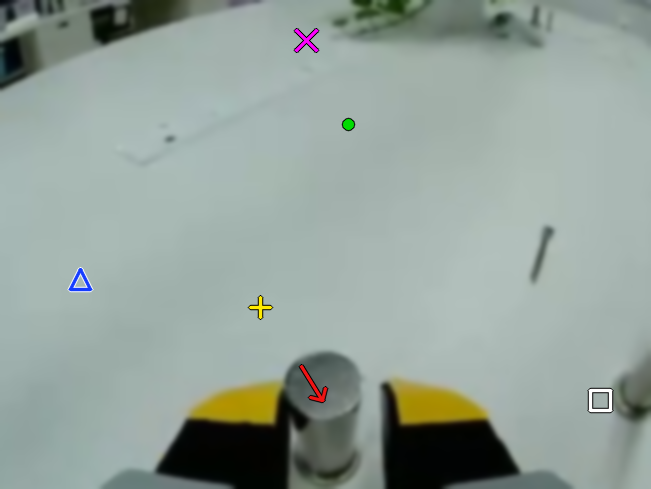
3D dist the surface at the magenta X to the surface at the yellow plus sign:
0.55 metres
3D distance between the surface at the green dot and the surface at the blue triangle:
0.26 metres
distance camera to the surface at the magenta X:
0.61 metres
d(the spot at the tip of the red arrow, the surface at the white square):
0.14 metres
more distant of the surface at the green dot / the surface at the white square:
the surface at the green dot
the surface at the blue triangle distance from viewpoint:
0.21 metres
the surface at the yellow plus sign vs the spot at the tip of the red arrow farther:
the surface at the yellow plus sign
